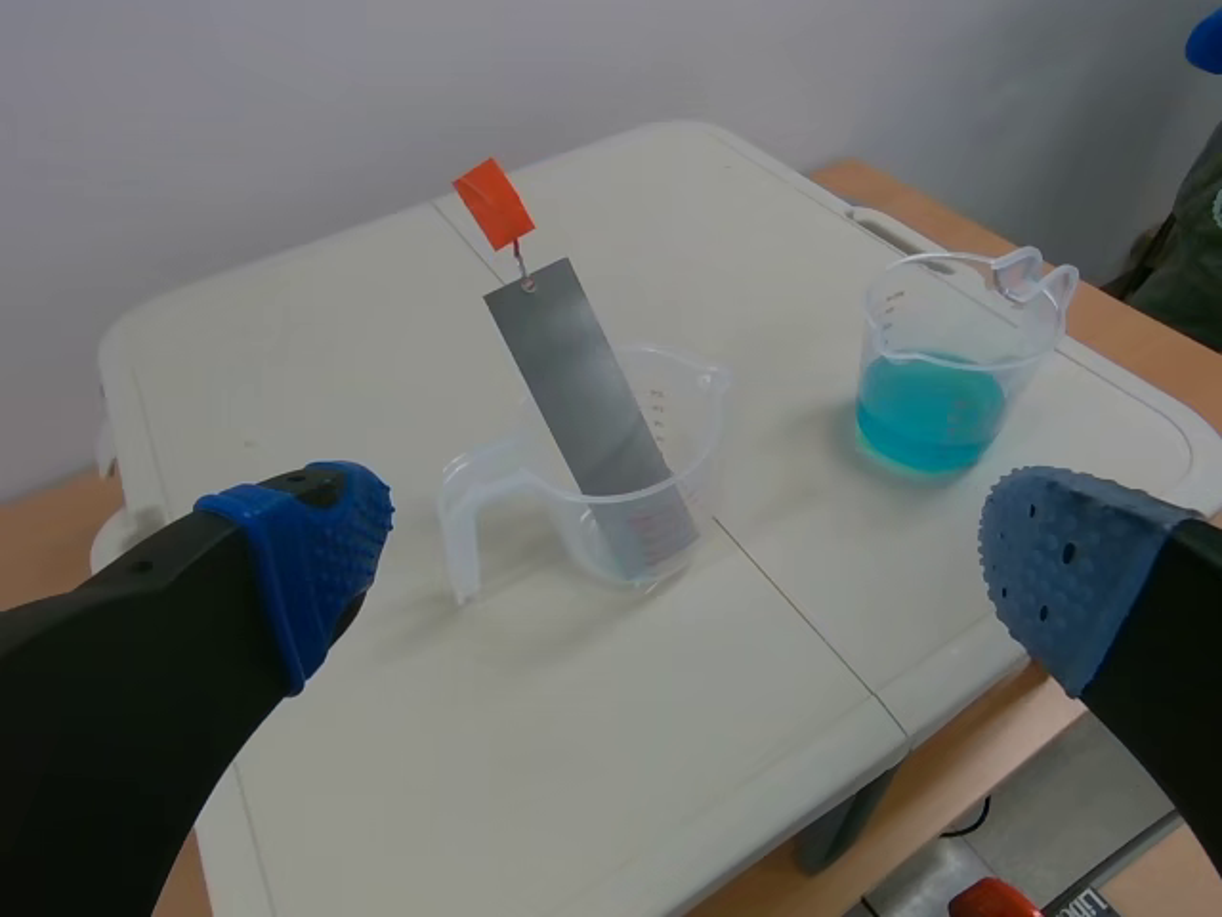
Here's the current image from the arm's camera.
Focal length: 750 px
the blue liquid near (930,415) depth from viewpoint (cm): 38
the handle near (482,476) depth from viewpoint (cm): 33
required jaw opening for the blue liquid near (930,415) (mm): 70
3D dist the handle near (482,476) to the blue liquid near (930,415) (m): 0.22
